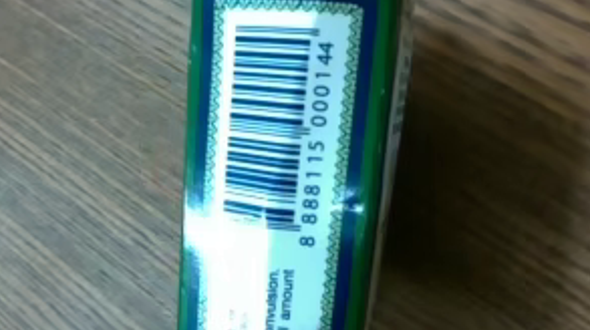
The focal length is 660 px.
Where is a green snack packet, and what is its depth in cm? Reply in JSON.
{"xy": [301, 1], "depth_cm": 7.2}
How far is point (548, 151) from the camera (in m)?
0.105
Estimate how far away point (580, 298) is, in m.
0.104
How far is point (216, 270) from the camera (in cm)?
8.0
